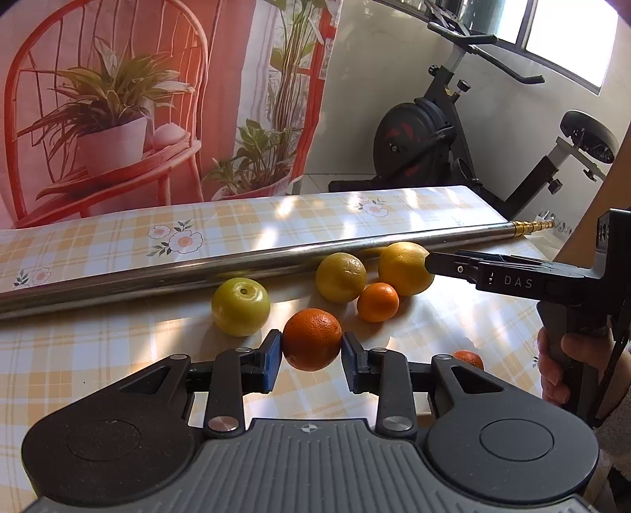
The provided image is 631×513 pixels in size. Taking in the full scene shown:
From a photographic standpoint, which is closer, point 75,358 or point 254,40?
point 75,358

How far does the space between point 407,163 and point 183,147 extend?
3.154 feet

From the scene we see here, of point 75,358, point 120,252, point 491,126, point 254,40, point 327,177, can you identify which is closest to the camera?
point 75,358

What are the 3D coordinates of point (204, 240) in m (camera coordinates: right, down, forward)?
(-0.115, -0.030, 0.311)

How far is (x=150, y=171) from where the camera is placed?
1.626 ft

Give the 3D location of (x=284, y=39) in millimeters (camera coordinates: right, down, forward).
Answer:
(-64, -571, 578)

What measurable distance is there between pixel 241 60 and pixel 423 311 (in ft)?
2.043

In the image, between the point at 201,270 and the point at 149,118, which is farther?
the point at 149,118

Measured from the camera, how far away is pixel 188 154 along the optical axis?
572 mm

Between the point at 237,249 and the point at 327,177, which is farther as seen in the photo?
the point at 327,177

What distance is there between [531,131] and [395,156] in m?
0.658

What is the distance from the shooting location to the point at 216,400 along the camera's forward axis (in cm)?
7.0

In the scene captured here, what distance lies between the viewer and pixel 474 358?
0.218 m

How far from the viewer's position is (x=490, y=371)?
0.245m

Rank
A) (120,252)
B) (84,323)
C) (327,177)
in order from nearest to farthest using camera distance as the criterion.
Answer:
(84,323)
(120,252)
(327,177)

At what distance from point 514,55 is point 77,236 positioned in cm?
154.7

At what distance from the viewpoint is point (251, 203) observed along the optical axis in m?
0.384

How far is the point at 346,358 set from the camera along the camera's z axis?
12.5 cm

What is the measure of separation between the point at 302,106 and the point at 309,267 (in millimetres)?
712

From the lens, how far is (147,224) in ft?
1.031

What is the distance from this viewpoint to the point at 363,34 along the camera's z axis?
1027 millimetres

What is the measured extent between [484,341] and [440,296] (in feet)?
0.242

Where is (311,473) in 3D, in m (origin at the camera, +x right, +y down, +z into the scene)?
(0.000, 0.039, 0.046)
